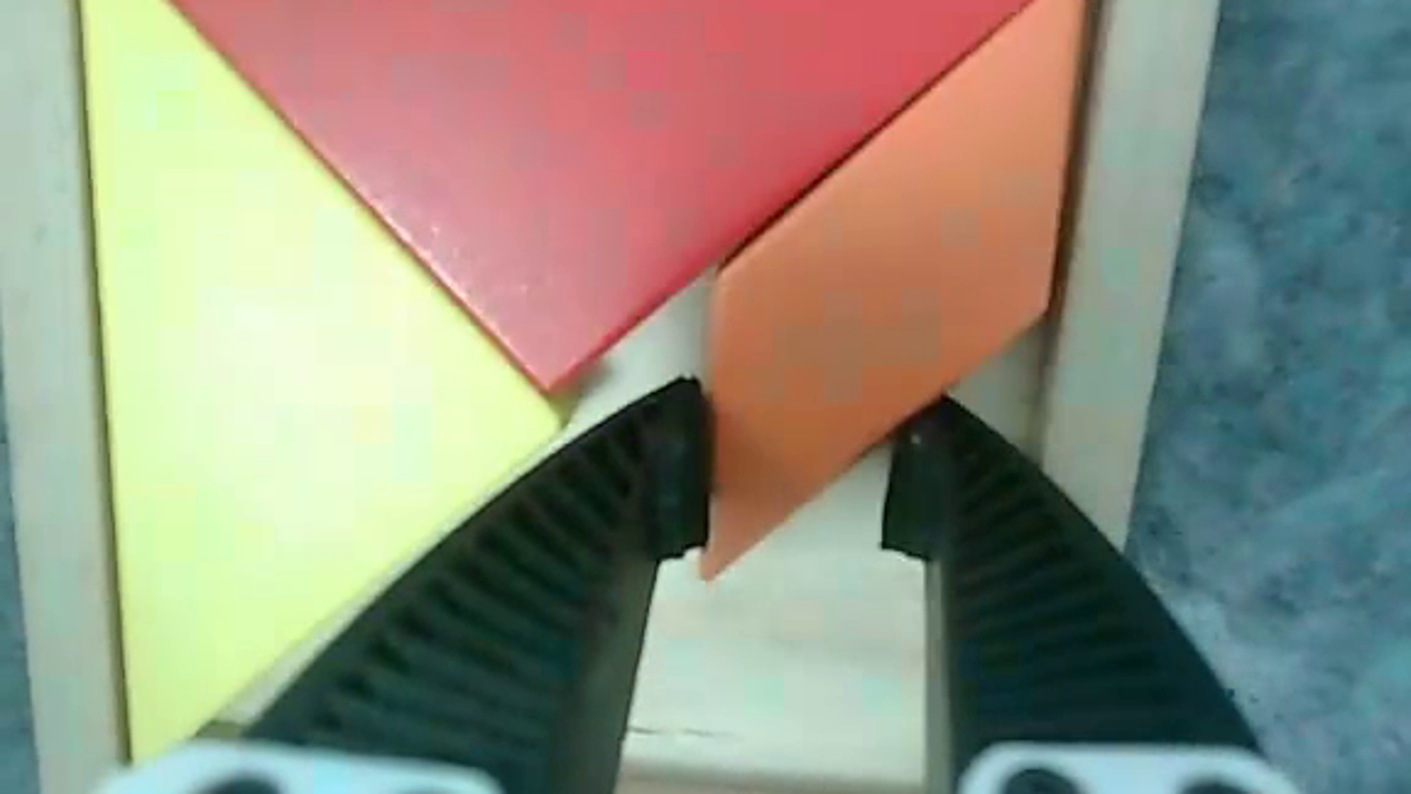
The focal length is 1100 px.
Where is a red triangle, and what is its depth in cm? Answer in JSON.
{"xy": [574, 101], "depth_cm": 11.3}
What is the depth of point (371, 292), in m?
0.118
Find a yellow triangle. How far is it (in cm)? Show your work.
Location: (312, 412)
Edges: (104, 339), (463, 316)
Size in the image = sqrt((463 - 104)^2 + (339 - 316)^2) = 360 px
Physical size ≈ 3.9 cm
Depth = focal length * physical size / size in the image = 1100 * 3.9 / 360 = 11.9 cm
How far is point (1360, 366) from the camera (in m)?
0.122
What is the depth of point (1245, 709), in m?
0.133
